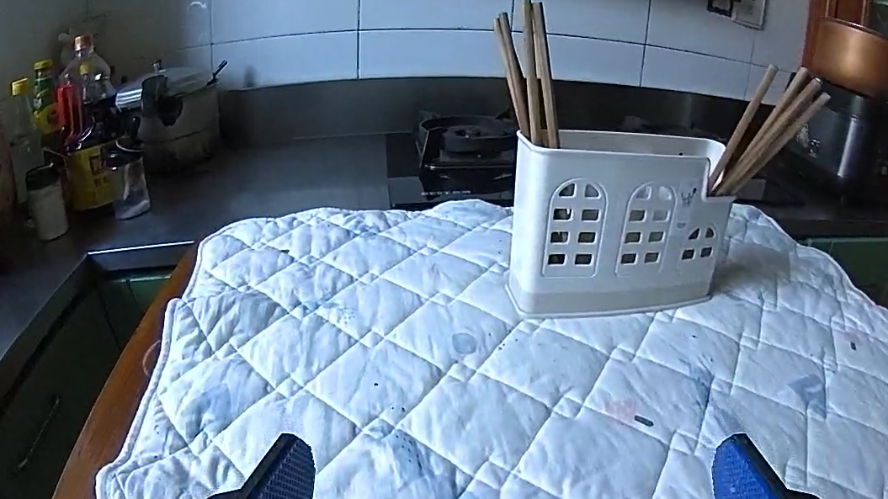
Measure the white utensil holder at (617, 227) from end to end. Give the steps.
True size ≈ 15.5 cm
Endpoints: (616, 312), (626, 133)
Apparent size = √((626 − 616)² + (312 − 133)²) = 179 px
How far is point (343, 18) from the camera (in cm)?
92.4
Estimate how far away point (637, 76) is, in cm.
114.1
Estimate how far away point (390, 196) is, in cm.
70.5
